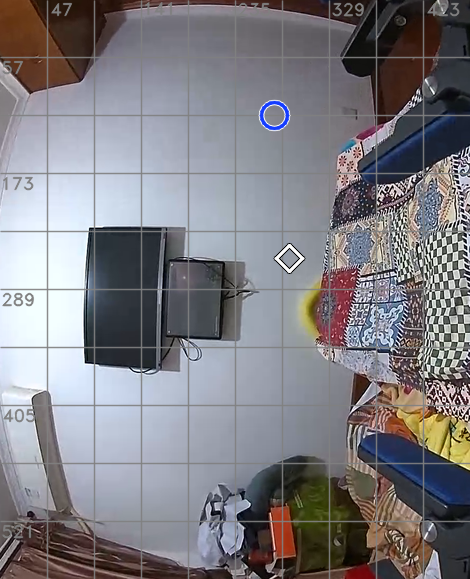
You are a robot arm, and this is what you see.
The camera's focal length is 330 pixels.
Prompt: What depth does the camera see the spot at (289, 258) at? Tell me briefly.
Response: It's roughly 1.73 m from the lens.

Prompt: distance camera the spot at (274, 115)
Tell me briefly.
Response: I'd say 1.74 m.

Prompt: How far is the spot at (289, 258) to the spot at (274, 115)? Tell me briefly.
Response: Just about 0.89 m.

